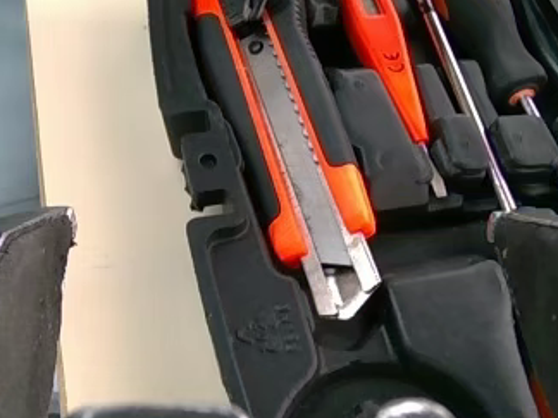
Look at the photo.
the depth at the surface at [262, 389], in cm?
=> 16.6 cm
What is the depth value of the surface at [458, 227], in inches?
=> 8.5 in
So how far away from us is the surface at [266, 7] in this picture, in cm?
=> 22.0 cm
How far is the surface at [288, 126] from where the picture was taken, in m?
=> 0.204 m
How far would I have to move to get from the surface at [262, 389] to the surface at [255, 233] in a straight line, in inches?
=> 1.7 in
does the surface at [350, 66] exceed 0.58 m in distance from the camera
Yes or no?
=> no
